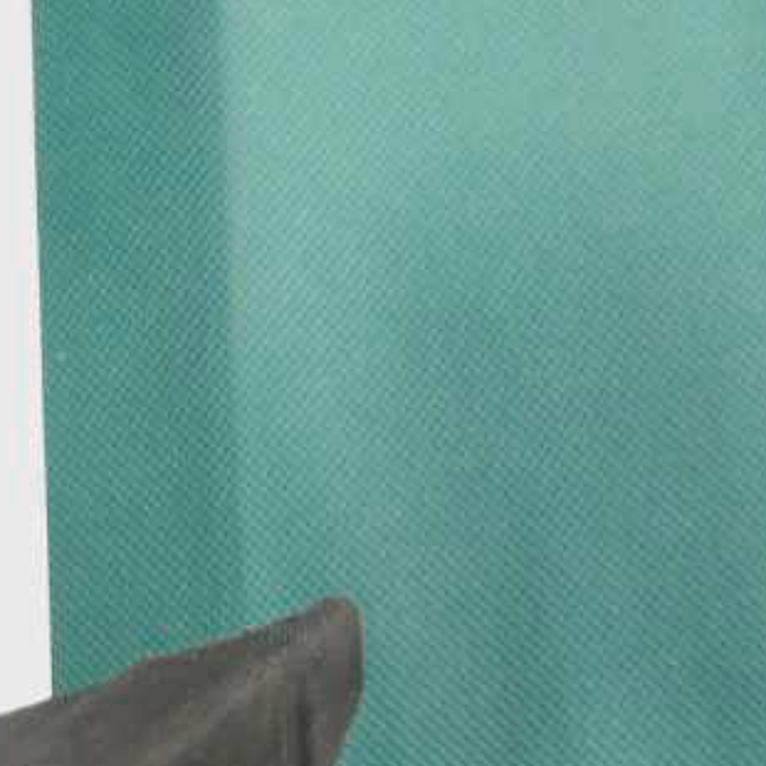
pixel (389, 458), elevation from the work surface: 0.000 metres
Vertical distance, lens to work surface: 0.221 metres
